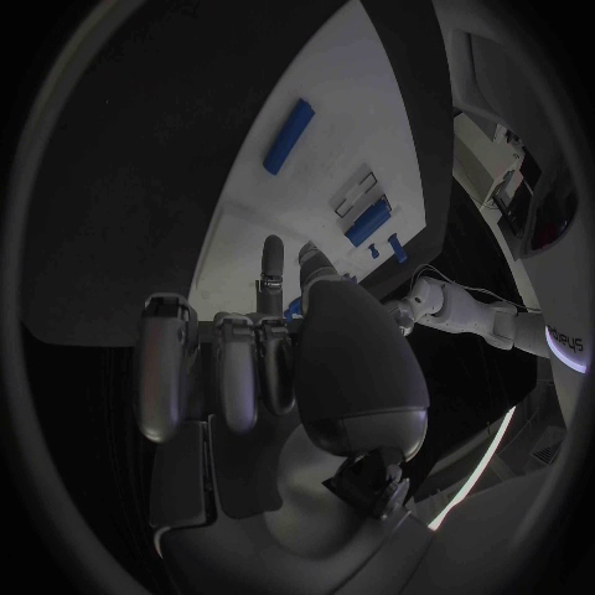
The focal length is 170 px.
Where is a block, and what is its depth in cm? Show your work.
Location: (366, 223)
Edges: (350, 241), (388, 203)
Apparent size = sqrt((388 - 350)^2 + (241 - 203)^2) = 54 px
Physical size: about 6.3 cm
Depth = focal length * physical size / apparent size = 170 * 6.3 / 54 = 19.8 cm
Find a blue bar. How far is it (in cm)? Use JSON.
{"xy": [288, 135], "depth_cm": 10.0}
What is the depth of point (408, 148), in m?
0.142
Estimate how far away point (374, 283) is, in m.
0.504
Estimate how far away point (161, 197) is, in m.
0.109
